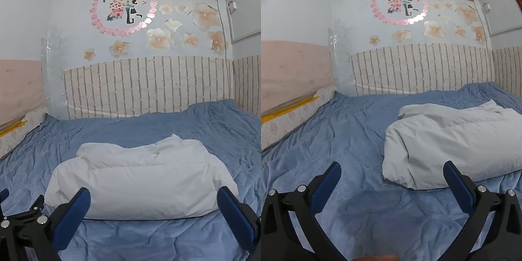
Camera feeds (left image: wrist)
closer to viewer the white garment located at 143,178 vs point 131,108	The white garment located at 143,178
point 93,103 observed depth	167.4 centimetres
farther one between point 93,223 and point 79,242	Point 93,223
point 123,245 z-depth	28.8 centimetres
point 52,54 depth	154.1 centimetres
distance from camera to point 52,101	170.5 centimetres
